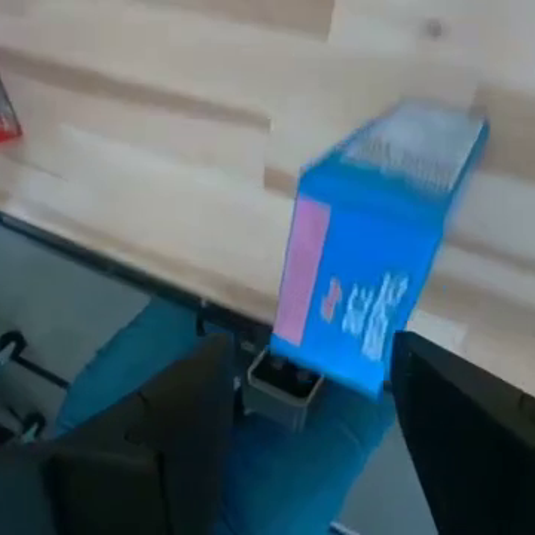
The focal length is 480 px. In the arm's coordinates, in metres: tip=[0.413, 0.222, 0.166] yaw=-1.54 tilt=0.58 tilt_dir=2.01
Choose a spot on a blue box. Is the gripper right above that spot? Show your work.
Blue box: pixel (378, 190)
Where the gripper would land: (379, 267)
Gap right in the picture: about -0.005 m
Gap up in the picture: about 0.021 m
Picture right, in the arm's axes = (cos(yaw), sin(yaw)) = (cos(-1.54), sin(-1.54)) = (0.031, -1.000)
Picture up, in the arm's axes = (-sin(yaw), cos(yaw)) = (1.000, 0.031)
Move = gap right * picture right + gap up * picture up = -0.005 * (0.031, -1.000) + 0.021 * (1.000, 0.031) = (0.021, 0.006) m
New position = tip + move = (0.413, 0.222) + (0.021, 0.006) = (0.434, 0.228) m
Distance to move = sqrt(0.021^2 + 0.006^2) = 0.022 m
Lined up (within 0.02 m)? 0.022 >= 0.02, so no
